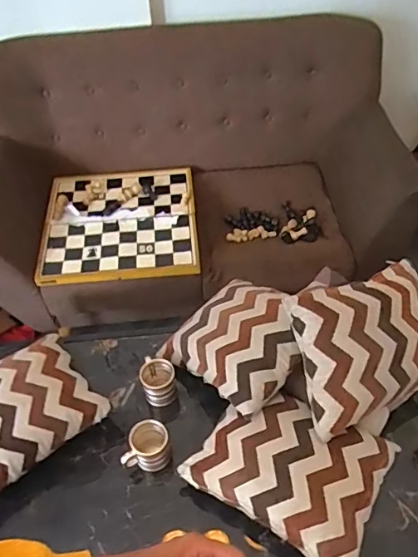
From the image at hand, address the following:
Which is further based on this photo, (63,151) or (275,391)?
(63,151)

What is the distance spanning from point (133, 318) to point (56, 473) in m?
0.659

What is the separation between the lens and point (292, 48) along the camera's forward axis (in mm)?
1517

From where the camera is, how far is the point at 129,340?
47.51 inches

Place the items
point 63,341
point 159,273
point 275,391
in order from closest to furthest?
point 275,391 → point 63,341 → point 159,273

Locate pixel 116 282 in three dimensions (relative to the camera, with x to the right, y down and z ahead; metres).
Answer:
(-0.283, 0.014, 1.462)

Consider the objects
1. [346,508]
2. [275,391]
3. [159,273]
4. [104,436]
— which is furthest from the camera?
[159,273]

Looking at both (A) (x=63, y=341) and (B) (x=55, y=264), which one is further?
(B) (x=55, y=264)

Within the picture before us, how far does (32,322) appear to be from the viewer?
162.2 cm

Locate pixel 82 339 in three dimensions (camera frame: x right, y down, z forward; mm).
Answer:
(-326, 159, 1220)

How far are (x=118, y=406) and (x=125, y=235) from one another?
63.8 cm

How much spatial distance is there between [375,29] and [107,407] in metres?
1.321

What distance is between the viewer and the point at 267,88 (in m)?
1.592

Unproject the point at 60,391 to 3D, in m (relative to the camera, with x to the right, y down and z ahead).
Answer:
(-0.306, 0.233, 0.966)

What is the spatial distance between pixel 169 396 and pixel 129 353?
181mm

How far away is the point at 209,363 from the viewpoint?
1.004 meters

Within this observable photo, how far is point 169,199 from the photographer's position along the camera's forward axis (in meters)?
1.633

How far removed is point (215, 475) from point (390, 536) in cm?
34.6

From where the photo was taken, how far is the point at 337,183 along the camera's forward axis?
1656mm

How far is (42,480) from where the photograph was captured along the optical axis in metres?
0.977

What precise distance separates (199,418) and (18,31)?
1.639 metres

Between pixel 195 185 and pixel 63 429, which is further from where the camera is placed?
pixel 195 185

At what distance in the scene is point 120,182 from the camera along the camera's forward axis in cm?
171.7
